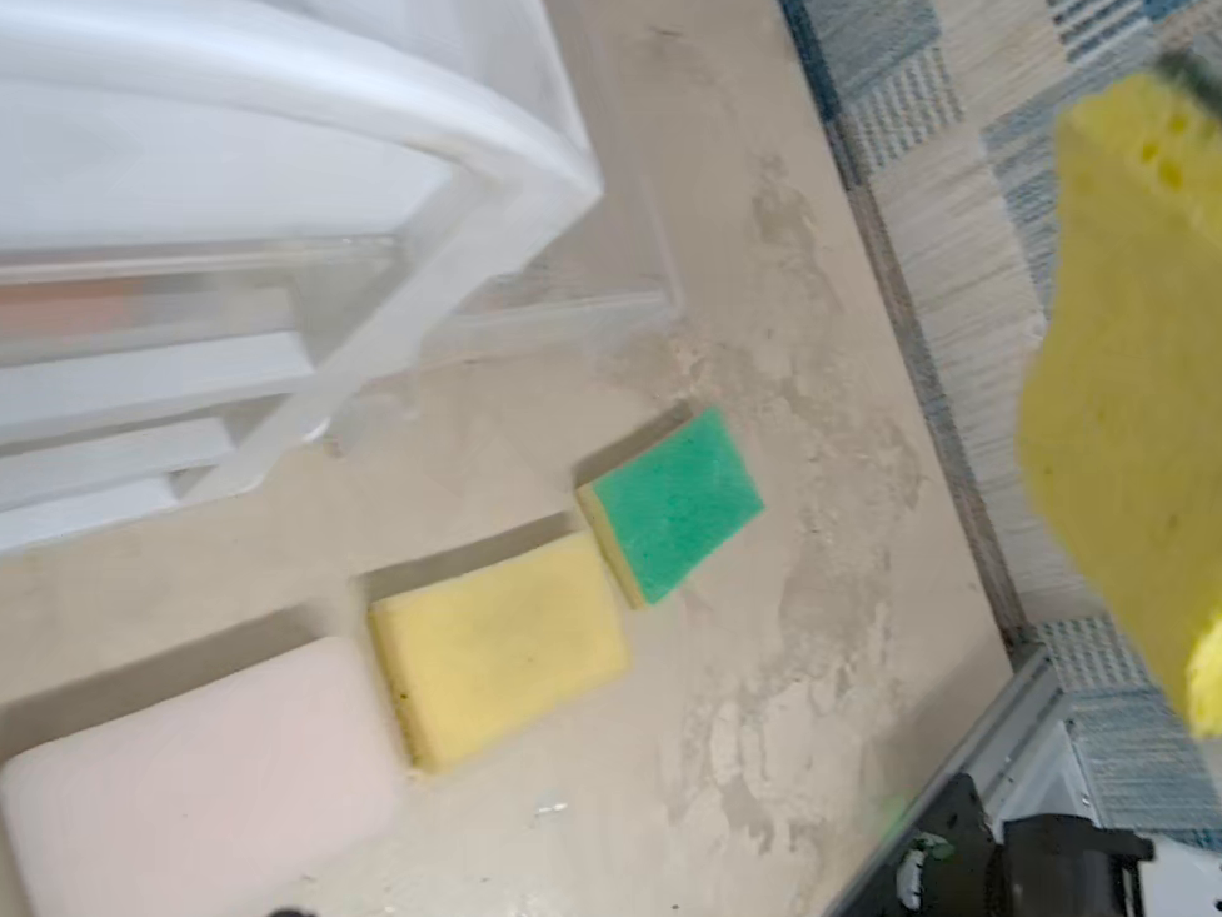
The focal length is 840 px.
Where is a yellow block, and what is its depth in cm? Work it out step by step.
Location: (497, 642)
Edge pixels: (478, 570), (530, 721)
Size in the image = √((530 - 478)² + (721 - 570)²) = 160 px
Actual size ≈ 6.8 cm
Distance = focal length × actual size / size in the image = 840 × 6.8 / 160 = 35.7 cm
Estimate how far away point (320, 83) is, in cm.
10.6
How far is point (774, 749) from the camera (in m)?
0.503
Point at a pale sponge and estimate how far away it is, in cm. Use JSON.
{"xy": [180, 808], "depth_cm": 28.0}
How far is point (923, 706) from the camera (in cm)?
62.2
